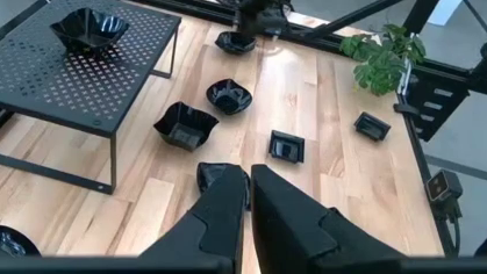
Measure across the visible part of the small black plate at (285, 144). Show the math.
Actual span ~ 6.1 cm
Edges: (270, 142), (303, 151)
Span in the image = sqrt((303 - 270)**2 + (151 - 142)**2) = 34 px
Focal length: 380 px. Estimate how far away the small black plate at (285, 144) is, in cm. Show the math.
Depth = focal length * actual span / span in the image = 380 * 6.1 / 34 = 68.2 cm
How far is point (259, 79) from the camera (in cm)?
81.8
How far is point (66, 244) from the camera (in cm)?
47.1
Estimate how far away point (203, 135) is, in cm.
63.0
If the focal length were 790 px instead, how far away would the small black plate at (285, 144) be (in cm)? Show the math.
Depth = focal length * actual span / span in the image = 790 * 6.1 / 34 = 141.7 cm
